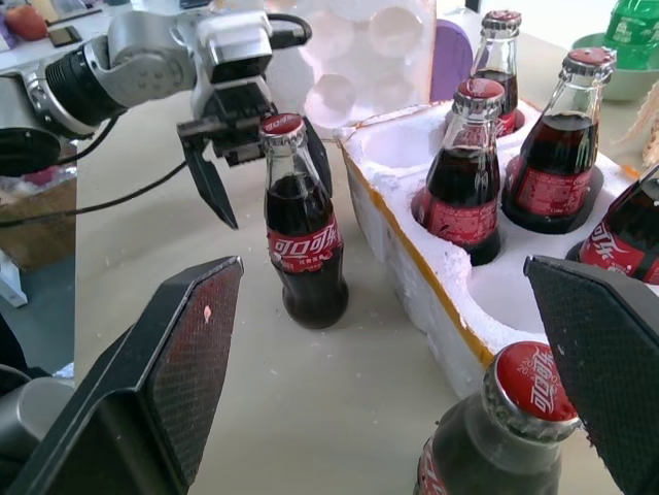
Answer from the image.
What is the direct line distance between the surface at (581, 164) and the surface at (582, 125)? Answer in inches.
1
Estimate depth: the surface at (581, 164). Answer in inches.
10
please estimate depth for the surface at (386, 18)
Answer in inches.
17
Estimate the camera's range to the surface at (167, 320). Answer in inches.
3
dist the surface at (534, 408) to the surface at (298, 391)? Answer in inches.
9
